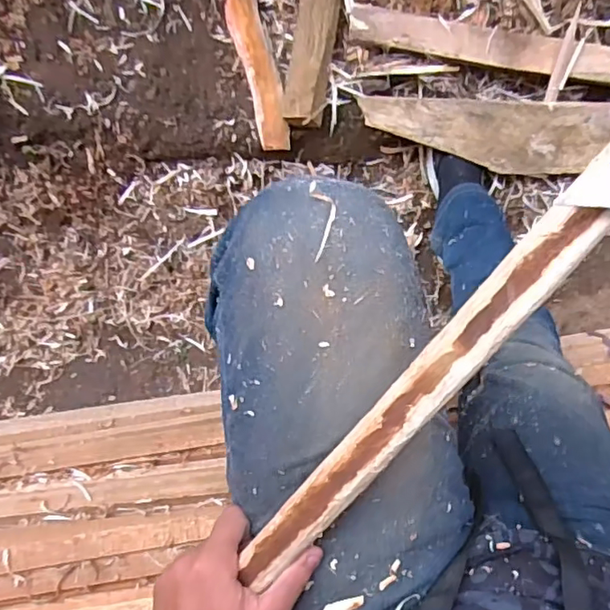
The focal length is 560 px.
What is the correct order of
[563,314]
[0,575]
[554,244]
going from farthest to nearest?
[563,314] > [0,575] > [554,244]

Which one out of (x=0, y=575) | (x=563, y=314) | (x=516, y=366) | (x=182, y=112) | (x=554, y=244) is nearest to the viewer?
(x=554, y=244)

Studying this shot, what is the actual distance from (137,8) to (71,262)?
442 millimetres

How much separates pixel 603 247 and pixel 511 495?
701 mm

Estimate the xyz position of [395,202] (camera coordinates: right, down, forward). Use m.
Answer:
(0.174, -0.183, 1.067)

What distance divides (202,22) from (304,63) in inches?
7.43

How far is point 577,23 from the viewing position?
2.978 feet

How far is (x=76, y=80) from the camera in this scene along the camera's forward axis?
1.06 meters

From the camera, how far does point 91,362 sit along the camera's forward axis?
1.05m

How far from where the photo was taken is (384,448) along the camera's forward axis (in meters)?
0.30

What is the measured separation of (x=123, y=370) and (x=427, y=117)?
0.67 metres

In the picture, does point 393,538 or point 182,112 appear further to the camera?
point 182,112

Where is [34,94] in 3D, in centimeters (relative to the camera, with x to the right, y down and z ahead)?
(-42.6, -32.9, 107.4)

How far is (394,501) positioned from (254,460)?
0.09m

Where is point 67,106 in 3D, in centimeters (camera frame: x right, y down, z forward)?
(-37.5, -31.2, 107.0)

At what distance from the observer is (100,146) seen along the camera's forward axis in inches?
42.87

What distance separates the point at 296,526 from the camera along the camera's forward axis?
13.10 inches

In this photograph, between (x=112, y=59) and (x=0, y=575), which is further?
(x=112, y=59)

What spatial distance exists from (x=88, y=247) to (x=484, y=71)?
0.78m

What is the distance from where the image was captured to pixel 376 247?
332mm

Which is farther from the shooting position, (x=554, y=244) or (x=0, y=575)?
(x=0, y=575)

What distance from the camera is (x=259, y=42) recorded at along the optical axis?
1.00m

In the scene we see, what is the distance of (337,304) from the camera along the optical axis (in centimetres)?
32.2
